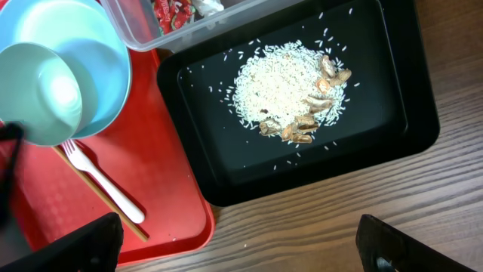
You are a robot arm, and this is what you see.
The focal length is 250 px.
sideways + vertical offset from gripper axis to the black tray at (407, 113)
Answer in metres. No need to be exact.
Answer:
Right by 0.19 m, then down by 0.02 m.
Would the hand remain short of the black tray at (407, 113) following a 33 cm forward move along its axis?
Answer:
Nope.
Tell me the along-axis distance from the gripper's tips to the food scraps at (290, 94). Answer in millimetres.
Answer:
Approximately 212 mm.
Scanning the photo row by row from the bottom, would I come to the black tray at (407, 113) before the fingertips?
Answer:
Nope.
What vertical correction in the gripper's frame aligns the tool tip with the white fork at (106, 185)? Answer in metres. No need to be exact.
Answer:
Down by 0.14 m.
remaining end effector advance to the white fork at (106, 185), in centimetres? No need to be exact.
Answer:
Approximately 21 cm.
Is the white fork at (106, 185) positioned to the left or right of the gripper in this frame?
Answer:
Left.
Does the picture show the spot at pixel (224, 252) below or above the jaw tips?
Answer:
Below.
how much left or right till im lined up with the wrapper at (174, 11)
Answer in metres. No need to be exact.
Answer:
Left by 0.07 m.
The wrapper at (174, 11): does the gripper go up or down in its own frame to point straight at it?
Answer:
Up.
